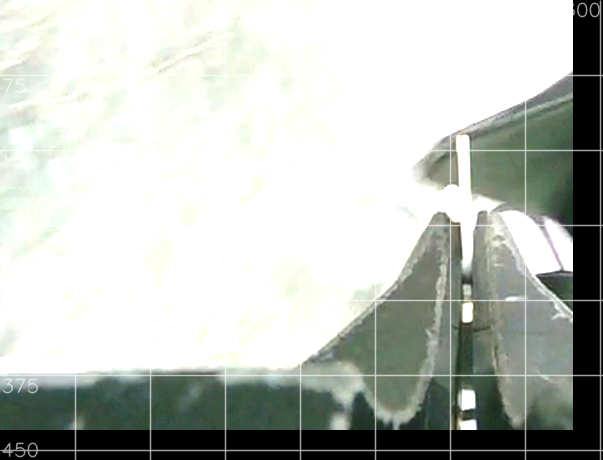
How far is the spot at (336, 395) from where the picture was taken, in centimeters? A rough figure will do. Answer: 4
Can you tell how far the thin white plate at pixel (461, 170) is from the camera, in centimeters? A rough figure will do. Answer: 22
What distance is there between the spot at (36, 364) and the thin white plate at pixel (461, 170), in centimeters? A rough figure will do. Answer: 12
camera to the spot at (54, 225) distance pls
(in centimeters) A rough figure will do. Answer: 22
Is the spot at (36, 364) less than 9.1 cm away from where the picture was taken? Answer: no
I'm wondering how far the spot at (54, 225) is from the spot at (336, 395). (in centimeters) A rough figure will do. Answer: 19
